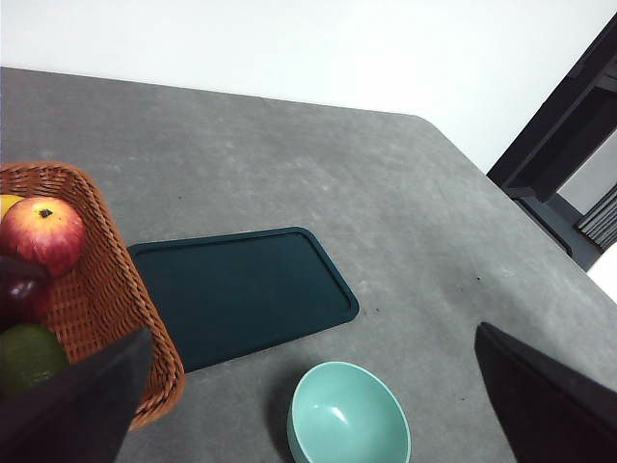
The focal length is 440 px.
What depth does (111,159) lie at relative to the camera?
1.962 ft

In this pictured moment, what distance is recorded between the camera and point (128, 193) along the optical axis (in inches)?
22.30

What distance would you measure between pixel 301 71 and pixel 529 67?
2.626ft

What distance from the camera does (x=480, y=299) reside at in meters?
0.726

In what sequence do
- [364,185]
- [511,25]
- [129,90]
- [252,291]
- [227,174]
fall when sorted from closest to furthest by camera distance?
[252,291], [227,174], [129,90], [364,185], [511,25]

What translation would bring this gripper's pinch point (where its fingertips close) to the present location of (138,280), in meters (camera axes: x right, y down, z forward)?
(-0.164, 0.015, 0.280)

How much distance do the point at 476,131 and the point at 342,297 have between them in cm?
109.2

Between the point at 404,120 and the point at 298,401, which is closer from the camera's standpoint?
the point at 298,401

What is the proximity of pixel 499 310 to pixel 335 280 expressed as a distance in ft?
1.022

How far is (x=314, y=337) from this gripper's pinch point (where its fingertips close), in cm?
41.4

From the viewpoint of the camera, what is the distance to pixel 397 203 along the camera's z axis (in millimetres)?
841

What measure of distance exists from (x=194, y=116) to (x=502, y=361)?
74.0 centimetres

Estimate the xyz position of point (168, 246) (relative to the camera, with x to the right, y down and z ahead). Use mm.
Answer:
(-175, 17, 521)

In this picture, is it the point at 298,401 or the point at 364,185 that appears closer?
the point at 298,401

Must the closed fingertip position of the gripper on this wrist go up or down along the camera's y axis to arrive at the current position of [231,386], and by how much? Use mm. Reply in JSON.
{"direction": "down", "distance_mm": 124}

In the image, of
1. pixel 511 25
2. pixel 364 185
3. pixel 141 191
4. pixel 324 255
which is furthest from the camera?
pixel 511 25

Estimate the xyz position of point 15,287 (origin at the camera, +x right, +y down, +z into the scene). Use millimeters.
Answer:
(-238, 44, 348)

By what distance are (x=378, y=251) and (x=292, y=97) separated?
1.466 ft

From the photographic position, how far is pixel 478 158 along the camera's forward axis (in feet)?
5.301

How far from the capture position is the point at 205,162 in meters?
0.680

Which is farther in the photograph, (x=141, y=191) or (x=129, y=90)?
(x=129, y=90)

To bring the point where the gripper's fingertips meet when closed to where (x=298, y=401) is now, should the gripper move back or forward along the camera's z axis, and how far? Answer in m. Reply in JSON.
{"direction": "forward", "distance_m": 0.296}

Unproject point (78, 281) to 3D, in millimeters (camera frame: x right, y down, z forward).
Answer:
(-235, 49, 435)

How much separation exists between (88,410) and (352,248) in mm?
597

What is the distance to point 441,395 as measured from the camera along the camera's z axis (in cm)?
54.4

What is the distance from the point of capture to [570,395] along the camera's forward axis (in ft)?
0.271

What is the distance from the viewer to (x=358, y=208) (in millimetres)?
769
